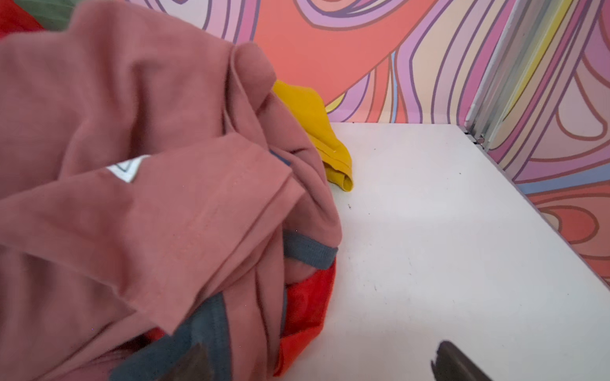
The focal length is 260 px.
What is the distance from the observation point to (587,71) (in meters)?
0.274

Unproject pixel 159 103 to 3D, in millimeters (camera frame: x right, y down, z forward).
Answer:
(-63, -35, 121)

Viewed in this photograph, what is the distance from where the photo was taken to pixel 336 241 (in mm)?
166

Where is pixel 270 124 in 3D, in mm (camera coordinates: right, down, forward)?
(-22, -39, 172)

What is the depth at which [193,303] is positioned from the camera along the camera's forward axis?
0.369 feet

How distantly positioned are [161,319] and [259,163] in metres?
0.074

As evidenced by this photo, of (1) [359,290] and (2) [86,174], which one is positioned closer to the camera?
(2) [86,174]

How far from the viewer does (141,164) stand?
0.119 meters

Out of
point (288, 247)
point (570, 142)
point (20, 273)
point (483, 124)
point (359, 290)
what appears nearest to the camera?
point (20, 273)

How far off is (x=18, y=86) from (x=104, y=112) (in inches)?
1.34

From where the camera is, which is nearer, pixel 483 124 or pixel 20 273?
pixel 20 273

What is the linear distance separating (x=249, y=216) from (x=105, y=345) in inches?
3.48

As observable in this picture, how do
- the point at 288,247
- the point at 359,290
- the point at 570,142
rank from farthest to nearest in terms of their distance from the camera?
the point at 570,142
the point at 359,290
the point at 288,247

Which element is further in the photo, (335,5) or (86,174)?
(335,5)

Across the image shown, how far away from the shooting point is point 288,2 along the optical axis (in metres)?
0.361

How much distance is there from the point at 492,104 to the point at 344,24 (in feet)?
0.841

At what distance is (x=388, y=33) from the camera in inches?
14.89

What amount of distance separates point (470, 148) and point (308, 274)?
329 millimetres

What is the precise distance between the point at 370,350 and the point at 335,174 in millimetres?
166

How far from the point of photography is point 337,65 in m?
0.402

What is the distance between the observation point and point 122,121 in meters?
0.116

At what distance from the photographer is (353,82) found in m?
0.416

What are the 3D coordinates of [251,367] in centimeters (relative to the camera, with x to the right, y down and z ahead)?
(-2.5, 8.0, 12.4)
